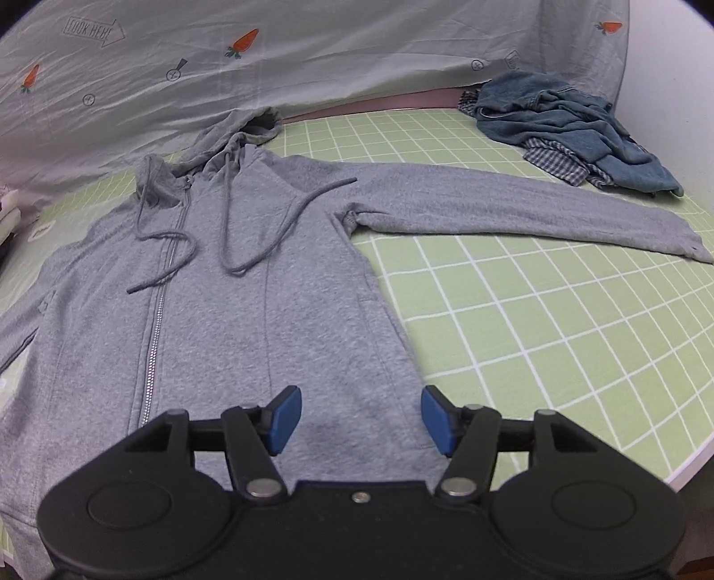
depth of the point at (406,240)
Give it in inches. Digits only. 11.5
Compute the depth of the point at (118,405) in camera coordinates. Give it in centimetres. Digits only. 18.2
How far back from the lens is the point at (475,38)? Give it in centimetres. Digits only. 47.1
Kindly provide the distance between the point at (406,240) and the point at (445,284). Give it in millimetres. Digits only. 62
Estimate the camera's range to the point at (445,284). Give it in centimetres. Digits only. 25.5
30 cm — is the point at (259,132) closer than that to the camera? Nope
